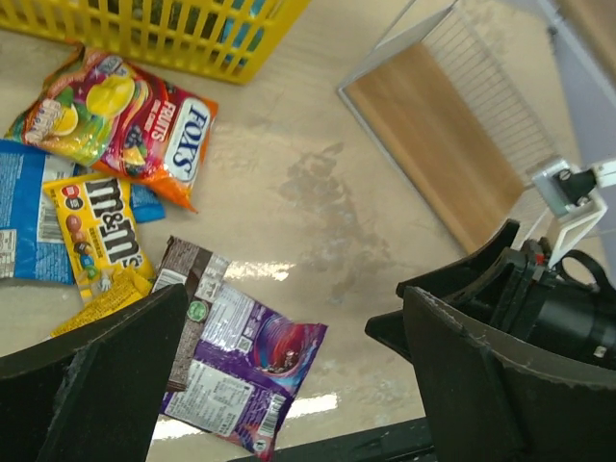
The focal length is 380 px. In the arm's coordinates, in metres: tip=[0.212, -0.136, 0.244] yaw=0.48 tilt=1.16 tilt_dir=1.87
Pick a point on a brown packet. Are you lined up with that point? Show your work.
Brown packet: pixel (189, 265)
Spot straight below the gripper: (209, 321)
Gap right in the image ~ -0.024 m
Gap up in the image ~ 0.047 m
Image right, in the arm's axes = (cos(yaw), sin(yaw)) = (cos(0.48), sin(0.48)) = (0.887, 0.462)
Image up, in the arm's axes = (-sin(yaw), cos(yaw)) = (-0.462, 0.887)
Move = gap right * image right + gap up * image up = -0.024 * (0.887, 0.462) + 0.047 * (-0.462, 0.887) = (-0.043, 0.031) m
Goal = tip + move = (0.212, -0.136) + (-0.043, 0.031) = (0.169, -0.105) m
Distance to move = sqrt((-0.043)**2 + 0.031**2) = 0.053 m
Lined up (within 0.02 m)? 0.053 >= 0.02, so no
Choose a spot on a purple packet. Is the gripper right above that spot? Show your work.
Purple packet: pixel (253, 360)
Spot straight below the gripper: (209, 321)
Gap right in the image ~ 0.039 m
Gap up in the image ~ -0.033 m
Image right, in the arm's axes = (cos(yaw), sin(yaw)) = (cos(0.48), sin(0.48)) = (0.887, 0.462)
Image up, in the arm's axes = (-sin(yaw), cos(yaw)) = (-0.462, 0.887)
Move = gap right * image right + gap up * image up = 0.039 * (0.887, 0.462) + (-0.033) * (-0.462, 0.887) = (0.050, -0.011) m
Goal = tip + move = (0.212, -0.136) + (0.050, -0.011) = (0.262, -0.147) m
Distance to move = sqrt(0.050**2 + (-0.011)**2) = 0.051 m
Lined up (within 0.02 m)? 0.051 >= 0.02, so no
